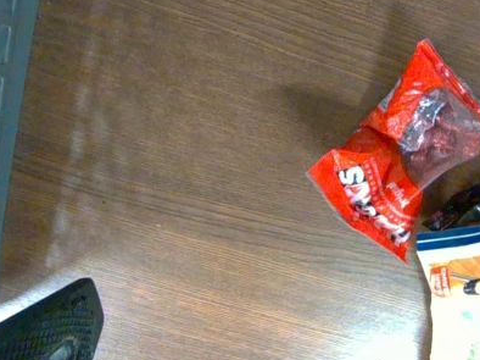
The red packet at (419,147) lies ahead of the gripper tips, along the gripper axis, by 8 inches.
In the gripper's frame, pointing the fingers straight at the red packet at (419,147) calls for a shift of 4 inches to the right and 2 inches down.
